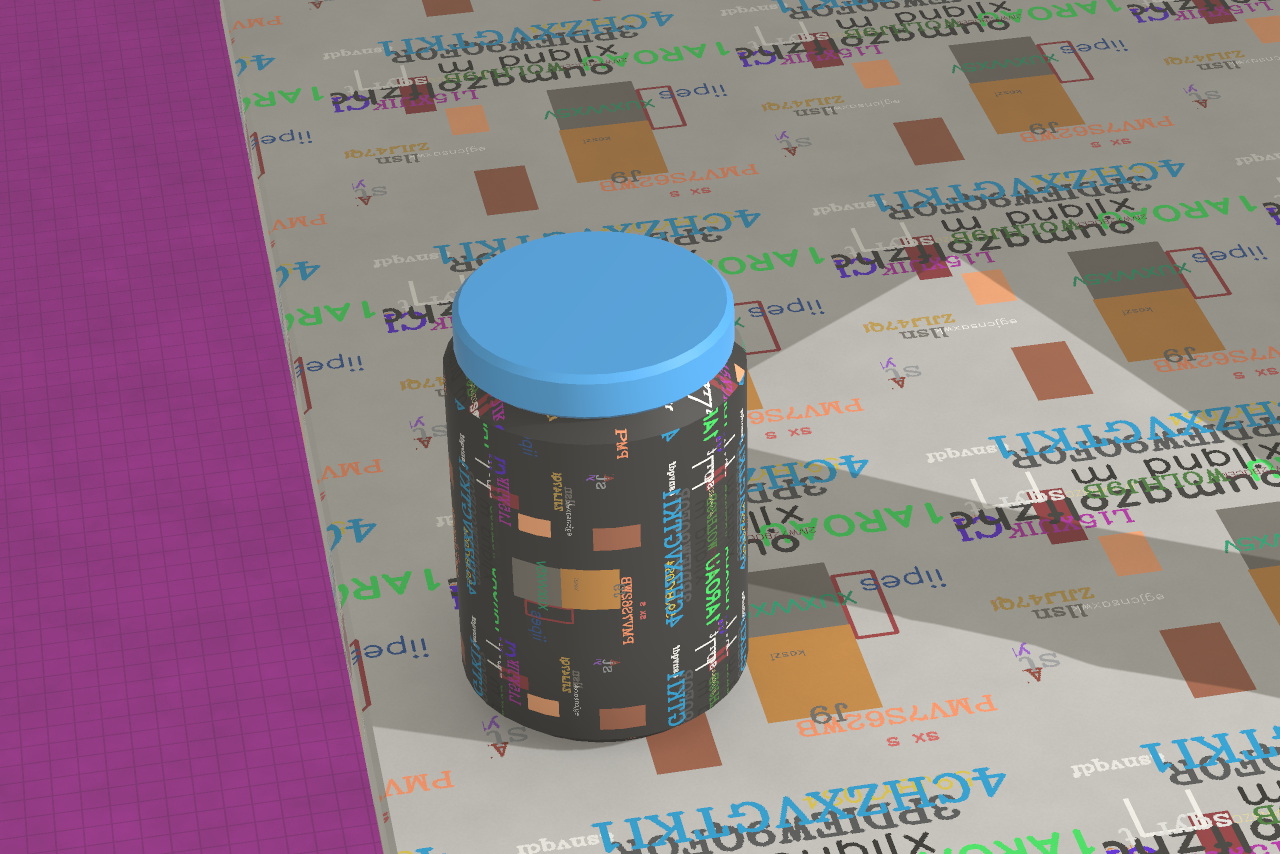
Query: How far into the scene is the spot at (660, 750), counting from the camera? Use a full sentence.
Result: The camera sees the spot at (660, 750) at a depth of 39.8 inches.
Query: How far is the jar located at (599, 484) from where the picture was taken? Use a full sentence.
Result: Along the camera's viewing axis, the jar located at (599, 484) is 37.6 inches out.
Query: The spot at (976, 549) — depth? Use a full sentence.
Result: In camera coordinates, the spot at (976, 549) has a depth of 43.0 inches.
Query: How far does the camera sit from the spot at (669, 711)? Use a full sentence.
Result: The distance from the camera to the spot at (669, 711) comes out to 39.6 inches.
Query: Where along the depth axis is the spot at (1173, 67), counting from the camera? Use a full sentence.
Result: The z-distance from the camera to the spot at (1173, 67) is 53.5 inches.
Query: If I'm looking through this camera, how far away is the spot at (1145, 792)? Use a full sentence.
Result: The range from the camera to the spot at (1145, 792) is 39.0 inches.
